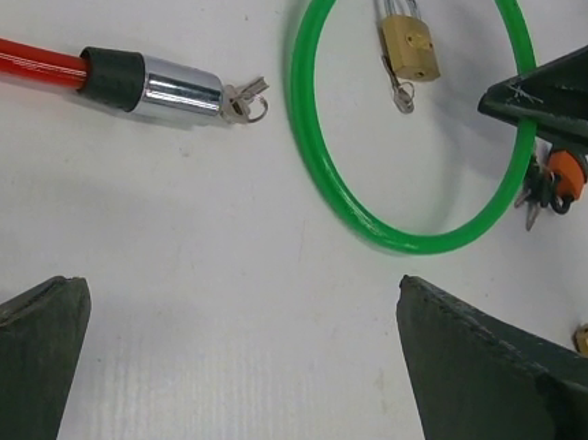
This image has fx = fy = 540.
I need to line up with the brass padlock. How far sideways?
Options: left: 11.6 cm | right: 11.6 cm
right: 11.6 cm
